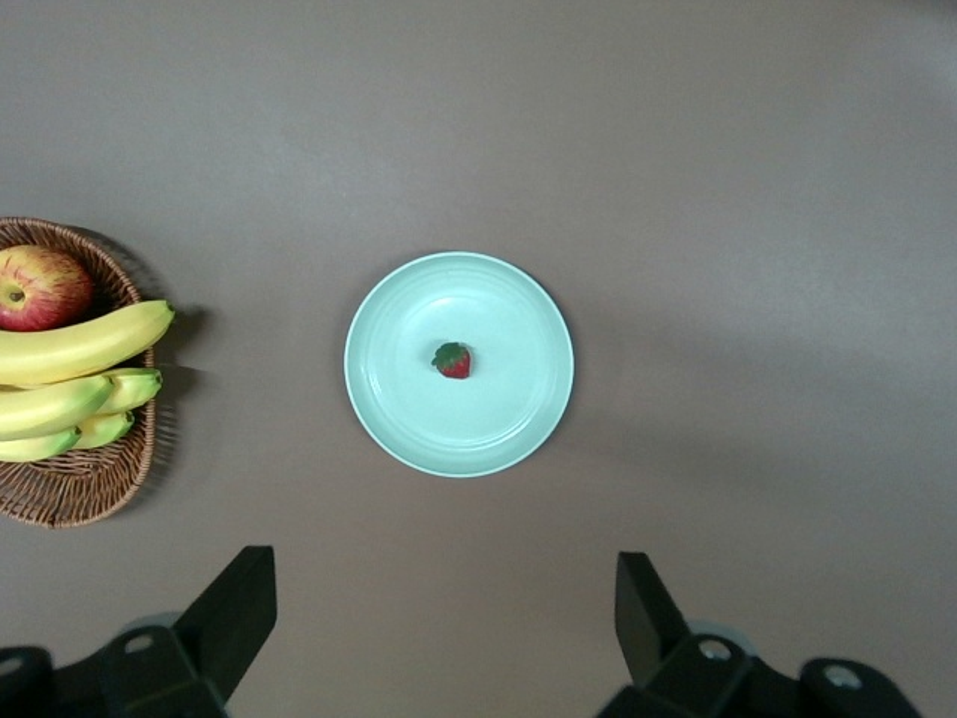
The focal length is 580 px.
Query: How wide should I open the fingers to get around the plate seen at (476, 425)? I need it in m.
Result: 0.20 metres
Query: What's the camera's distance to the red strawberry seen at (453, 359)? I need it in m.
Result: 0.49 metres
